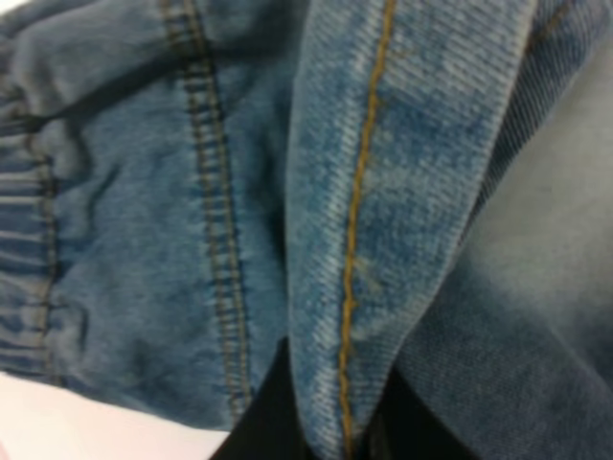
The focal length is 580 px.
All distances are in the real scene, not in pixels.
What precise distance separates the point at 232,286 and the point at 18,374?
0.294ft

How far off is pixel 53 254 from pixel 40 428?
0.334ft

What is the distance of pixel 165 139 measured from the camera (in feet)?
0.604

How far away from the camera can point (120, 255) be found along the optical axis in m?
0.195

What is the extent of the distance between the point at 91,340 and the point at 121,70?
0.090 metres

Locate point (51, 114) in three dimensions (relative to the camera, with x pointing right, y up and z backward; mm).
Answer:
(-78, 36, -178)

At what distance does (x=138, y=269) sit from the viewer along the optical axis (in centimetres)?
19.5

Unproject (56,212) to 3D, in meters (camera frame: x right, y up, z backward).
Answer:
(-0.082, 0.007, -0.192)

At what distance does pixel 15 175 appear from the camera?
18.5cm

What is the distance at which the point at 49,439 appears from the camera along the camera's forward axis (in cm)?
25.7

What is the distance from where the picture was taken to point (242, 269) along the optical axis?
7.56 inches

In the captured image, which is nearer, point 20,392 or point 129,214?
point 129,214

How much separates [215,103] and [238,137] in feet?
0.041

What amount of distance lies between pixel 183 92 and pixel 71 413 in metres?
0.155

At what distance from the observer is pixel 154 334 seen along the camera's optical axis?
199 mm

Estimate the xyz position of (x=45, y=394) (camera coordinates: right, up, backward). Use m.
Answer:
(-0.112, -0.069, -0.250)

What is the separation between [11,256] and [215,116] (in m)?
0.083

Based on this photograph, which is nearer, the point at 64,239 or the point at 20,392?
the point at 64,239

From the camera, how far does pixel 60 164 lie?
18.6cm

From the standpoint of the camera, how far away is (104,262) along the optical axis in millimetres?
196

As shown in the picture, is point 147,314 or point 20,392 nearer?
point 147,314
